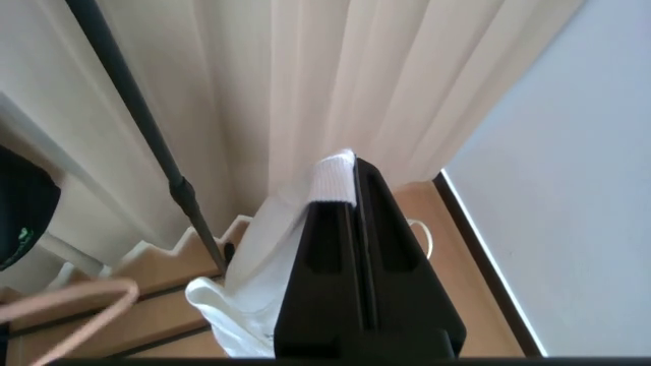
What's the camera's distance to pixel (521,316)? 1278 millimeters, roughly.
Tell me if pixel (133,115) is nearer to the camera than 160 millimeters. No.
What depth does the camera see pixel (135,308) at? Looks like 1189 millimeters.
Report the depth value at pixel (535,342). It's roughly 1242 millimeters from the lens.
